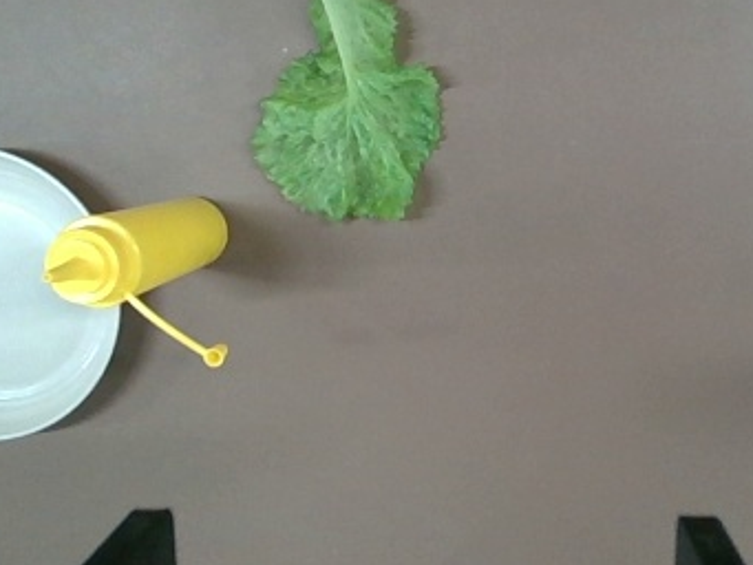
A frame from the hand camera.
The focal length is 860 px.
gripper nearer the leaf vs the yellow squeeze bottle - the yellow squeeze bottle
